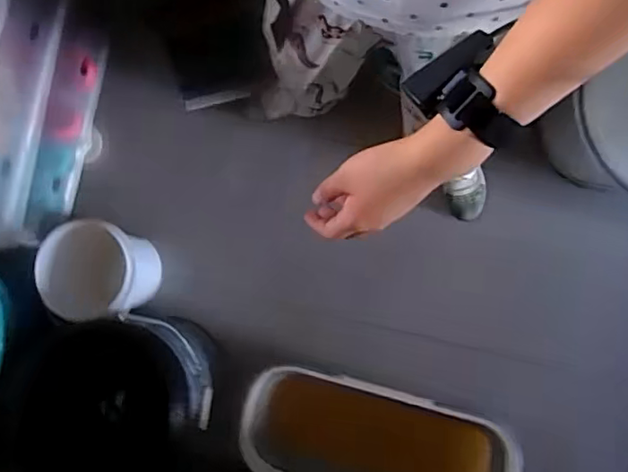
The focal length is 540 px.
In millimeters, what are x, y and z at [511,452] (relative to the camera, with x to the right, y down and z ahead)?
(386, 424, 1076)

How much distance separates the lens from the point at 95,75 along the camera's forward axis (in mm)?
1228

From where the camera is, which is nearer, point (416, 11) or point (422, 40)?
point (416, 11)

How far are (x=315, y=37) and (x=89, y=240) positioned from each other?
3.088ft

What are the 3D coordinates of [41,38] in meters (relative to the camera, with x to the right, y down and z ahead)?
(-0.531, -0.385, 1.048)

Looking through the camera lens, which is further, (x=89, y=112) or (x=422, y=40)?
(x=89, y=112)

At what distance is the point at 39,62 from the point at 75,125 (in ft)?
0.654

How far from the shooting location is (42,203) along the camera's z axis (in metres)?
1.181

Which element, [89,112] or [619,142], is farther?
[89,112]

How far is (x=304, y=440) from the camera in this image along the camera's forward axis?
121.9cm

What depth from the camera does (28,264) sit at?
1.163 metres

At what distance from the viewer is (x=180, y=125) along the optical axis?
1.381m

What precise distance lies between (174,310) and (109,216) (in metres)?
0.273

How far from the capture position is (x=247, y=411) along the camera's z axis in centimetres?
116.6

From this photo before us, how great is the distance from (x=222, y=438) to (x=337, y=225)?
0.909 m

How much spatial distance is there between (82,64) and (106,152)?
0.664ft

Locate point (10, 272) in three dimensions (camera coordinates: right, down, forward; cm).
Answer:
(-62.8, 7.4, 112.2)

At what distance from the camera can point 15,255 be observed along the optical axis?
1.141 meters

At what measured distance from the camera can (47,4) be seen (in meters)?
1.041

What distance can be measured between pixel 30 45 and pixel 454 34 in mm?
904

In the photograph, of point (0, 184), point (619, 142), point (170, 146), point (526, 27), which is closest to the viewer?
point (526, 27)

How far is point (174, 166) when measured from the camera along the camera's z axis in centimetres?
138.6

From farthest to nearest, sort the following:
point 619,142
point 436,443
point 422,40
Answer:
1. point 436,443
2. point 619,142
3. point 422,40
